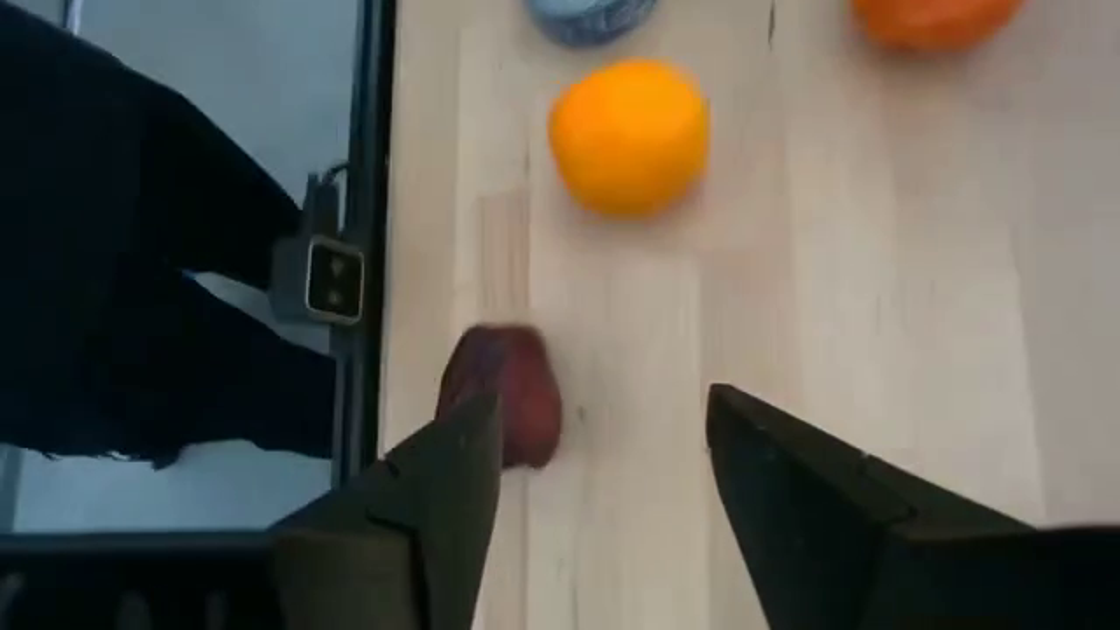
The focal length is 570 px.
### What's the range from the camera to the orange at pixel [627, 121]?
Around 25.3 cm

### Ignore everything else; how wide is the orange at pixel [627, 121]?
Around 7.4 cm

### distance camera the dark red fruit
Around 27.2 cm

